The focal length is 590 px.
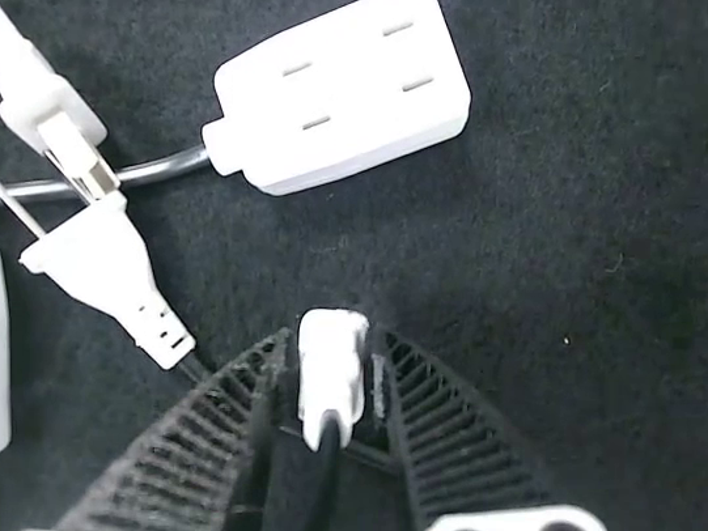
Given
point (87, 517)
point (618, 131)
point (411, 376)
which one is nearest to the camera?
point (87, 517)

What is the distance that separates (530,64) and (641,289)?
0.203 ft

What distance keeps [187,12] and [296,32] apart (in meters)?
0.036

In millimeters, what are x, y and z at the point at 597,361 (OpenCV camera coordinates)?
(60, 24, 144)

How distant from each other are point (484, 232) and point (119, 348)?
0.305 ft

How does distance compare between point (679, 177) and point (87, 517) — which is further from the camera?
point (679, 177)

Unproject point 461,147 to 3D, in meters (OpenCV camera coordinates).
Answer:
(0.026, -0.029, 0.146)

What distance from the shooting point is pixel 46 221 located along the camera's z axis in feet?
0.480

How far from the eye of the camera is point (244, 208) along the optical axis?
0.477 ft

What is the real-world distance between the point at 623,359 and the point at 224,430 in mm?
98

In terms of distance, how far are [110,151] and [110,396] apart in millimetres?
60

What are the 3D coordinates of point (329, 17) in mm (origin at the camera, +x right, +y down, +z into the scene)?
(-5, -53, 129)

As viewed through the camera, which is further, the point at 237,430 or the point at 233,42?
the point at 233,42

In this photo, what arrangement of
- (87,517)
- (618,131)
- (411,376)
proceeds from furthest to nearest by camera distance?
(618,131), (411,376), (87,517)

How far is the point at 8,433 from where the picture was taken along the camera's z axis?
14.1 cm

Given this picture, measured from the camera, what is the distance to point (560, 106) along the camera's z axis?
0.145 metres

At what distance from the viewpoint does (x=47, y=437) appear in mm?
143

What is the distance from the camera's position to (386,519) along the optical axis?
14.1 cm

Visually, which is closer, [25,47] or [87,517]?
[87,517]

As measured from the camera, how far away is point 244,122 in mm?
131

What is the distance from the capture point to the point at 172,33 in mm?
148

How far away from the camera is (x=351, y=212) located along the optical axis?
0.145 m
